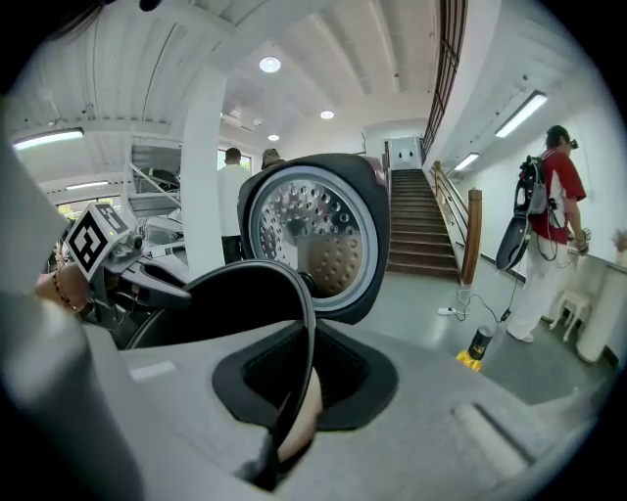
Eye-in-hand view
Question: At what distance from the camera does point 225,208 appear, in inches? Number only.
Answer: 45

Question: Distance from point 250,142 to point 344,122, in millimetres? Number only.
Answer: 3862

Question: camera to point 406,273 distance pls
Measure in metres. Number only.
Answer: 2.01

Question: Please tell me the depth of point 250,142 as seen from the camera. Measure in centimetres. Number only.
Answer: 522

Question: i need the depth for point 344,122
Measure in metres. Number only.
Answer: 4.48

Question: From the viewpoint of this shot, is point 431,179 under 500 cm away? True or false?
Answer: True

